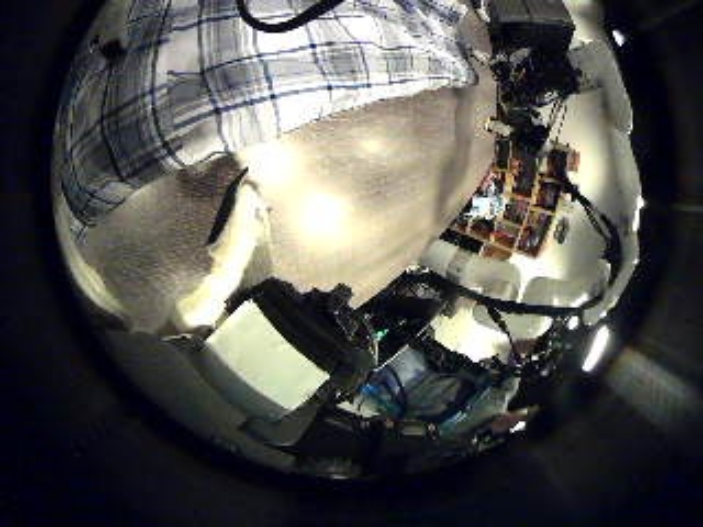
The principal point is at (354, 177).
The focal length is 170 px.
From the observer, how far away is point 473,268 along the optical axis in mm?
322

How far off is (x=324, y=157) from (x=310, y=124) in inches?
1.16

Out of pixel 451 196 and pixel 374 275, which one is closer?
pixel 374 275

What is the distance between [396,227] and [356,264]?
76 mm

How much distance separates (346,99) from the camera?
0.341 feet

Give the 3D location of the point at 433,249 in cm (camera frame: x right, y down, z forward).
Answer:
(22.2, 19.9, 41.4)

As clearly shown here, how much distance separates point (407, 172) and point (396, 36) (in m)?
0.159

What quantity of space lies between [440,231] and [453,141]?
0.202 m

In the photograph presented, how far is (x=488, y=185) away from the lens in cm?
137.6

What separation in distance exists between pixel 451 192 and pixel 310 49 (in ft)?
1.198

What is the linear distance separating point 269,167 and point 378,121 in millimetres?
115

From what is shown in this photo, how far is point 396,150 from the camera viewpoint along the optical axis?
19.3cm

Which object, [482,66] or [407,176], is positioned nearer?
[407,176]

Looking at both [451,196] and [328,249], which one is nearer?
[328,249]

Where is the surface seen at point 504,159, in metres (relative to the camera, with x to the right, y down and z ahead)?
(2.010, -0.249, 1.729)

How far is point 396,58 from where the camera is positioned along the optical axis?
121 millimetres

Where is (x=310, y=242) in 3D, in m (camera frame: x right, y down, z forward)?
(-0.041, 0.061, 0.147)

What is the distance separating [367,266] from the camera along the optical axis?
0.207 m

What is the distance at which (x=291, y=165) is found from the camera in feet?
0.404

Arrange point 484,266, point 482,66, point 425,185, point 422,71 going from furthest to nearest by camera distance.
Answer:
point 482,66 > point 484,266 > point 425,185 > point 422,71

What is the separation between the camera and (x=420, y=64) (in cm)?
14.1

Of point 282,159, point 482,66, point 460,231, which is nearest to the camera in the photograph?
point 282,159

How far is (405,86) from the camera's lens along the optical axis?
0.136 metres
